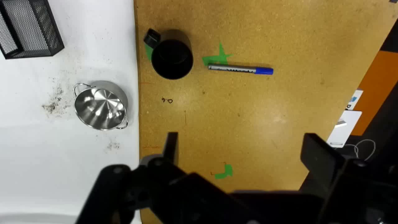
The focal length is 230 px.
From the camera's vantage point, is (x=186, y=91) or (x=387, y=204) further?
(x=186, y=91)

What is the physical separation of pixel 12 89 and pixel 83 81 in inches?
7.16

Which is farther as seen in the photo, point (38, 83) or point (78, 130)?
point (78, 130)

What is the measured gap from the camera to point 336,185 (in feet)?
0.300

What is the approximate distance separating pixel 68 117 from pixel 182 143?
33.1cm

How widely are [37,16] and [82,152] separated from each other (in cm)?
40.2

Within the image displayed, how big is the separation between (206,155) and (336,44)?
1.575 feet

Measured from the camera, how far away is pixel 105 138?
675mm

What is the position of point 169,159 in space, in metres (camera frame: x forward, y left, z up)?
(0.123, 0.016, -0.025)

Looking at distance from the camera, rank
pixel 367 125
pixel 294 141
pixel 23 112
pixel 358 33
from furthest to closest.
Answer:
1. pixel 367 125
2. pixel 294 141
3. pixel 23 112
4. pixel 358 33

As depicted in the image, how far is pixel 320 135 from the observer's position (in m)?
0.732

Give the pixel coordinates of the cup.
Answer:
(172,59)

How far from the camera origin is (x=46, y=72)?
1.827 ft

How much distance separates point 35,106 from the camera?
23.86 inches

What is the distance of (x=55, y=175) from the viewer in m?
0.747

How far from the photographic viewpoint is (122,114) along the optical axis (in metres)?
0.577

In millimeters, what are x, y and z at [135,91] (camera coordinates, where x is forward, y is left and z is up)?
(598, 167, 55)

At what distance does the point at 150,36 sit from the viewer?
0.458m
